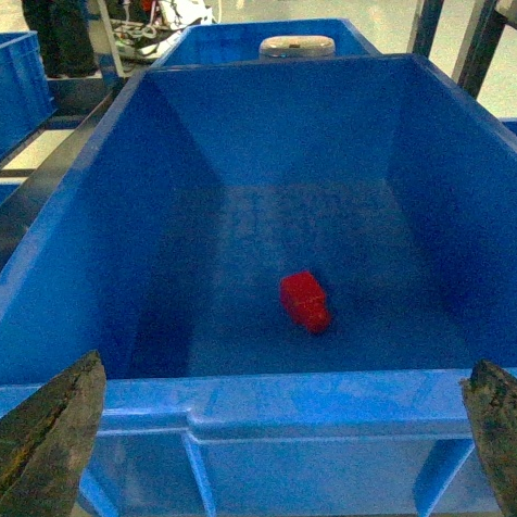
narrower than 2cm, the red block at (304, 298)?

No.

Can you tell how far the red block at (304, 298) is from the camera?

41.1cm from the camera.

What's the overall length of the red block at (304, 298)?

Around 6.2cm, longest side.

